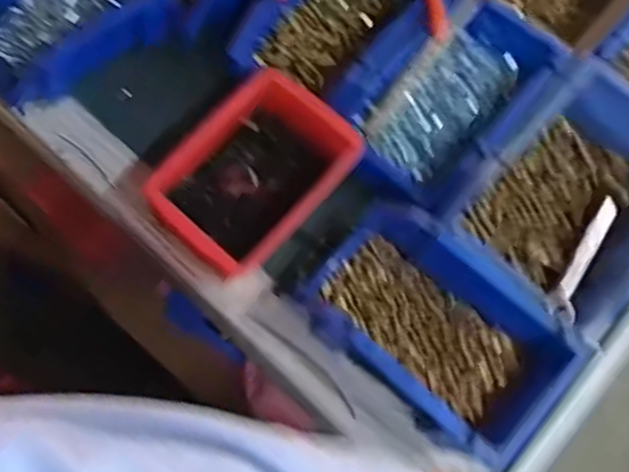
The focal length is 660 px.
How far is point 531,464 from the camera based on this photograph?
1.813 feet

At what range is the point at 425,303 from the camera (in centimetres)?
51.9

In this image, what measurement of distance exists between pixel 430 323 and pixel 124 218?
23.6 cm

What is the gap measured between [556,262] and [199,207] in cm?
26.1

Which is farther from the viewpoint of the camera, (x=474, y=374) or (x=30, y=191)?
(x=30, y=191)

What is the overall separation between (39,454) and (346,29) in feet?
1.621

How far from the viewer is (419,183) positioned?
0.547 metres

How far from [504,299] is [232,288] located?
183 mm

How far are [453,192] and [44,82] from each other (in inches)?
12.61

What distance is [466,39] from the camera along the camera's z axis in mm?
586

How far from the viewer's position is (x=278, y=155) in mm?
540

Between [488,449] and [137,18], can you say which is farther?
[137,18]

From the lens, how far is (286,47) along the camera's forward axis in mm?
556

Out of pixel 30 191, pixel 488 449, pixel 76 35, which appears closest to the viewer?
pixel 488 449

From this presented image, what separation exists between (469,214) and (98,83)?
32.3 cm

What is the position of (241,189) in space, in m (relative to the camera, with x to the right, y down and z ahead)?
(-0.059, -0.037, 0.530)

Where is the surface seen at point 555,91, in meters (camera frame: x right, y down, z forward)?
(0.167, -0.107, 0.545)

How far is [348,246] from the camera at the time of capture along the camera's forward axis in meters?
0.502

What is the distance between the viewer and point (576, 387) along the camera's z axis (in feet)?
1.907

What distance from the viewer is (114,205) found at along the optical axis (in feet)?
1.641

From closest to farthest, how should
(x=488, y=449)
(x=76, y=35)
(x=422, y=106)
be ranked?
(x=488, y=449) < (x=76, y=35) < (x=422, y=106)

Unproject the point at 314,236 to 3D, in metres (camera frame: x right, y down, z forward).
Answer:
(-0.003, -0.001, 0.547)
